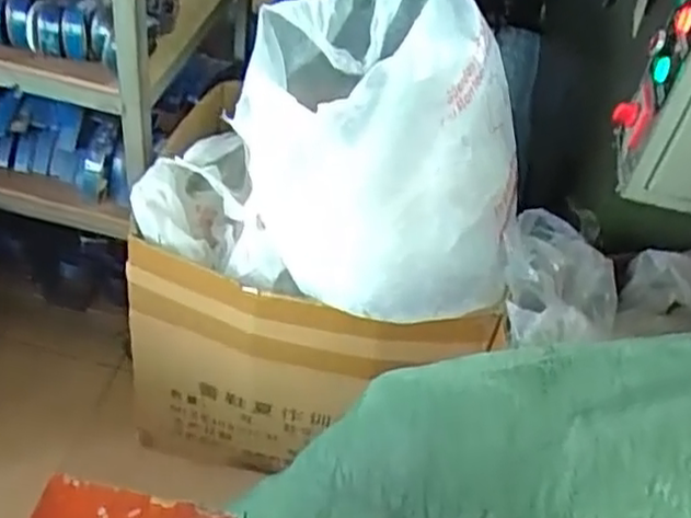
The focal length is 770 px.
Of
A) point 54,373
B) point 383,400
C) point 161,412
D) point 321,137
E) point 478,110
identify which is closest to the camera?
point 383,400

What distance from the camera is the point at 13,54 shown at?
43.01 inches

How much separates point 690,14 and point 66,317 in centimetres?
124.2

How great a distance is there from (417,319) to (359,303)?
9.1 centimetres

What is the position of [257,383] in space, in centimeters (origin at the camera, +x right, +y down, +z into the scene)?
(-14.8, 21.1, 130.6)

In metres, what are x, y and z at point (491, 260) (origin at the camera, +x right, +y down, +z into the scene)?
(0.222, 0.002, 1.170)

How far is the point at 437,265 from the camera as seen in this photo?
1.087 meters

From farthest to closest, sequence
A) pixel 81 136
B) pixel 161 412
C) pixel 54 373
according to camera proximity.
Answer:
pixel 54 373
pixel 161 412
pixel 81 136

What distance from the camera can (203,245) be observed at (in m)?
1.146

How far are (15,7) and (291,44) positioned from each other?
0.408 m

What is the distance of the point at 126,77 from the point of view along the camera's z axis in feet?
3.966

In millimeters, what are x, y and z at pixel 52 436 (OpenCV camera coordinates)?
(-640, 387, 1692)

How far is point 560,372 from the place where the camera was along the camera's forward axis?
58.6cm

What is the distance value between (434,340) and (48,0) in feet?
2.395

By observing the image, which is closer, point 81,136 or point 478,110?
point 478,110

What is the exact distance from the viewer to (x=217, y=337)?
122.0 centimetres

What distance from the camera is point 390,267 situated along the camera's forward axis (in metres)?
1.075

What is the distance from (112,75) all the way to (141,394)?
26.12 inches

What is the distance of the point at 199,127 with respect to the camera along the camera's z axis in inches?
52.90

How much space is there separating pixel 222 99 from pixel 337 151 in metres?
0.384

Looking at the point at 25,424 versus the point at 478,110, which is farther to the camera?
the point at 25,424

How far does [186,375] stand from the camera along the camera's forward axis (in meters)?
1.352

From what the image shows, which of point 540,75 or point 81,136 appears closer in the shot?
point 81,136
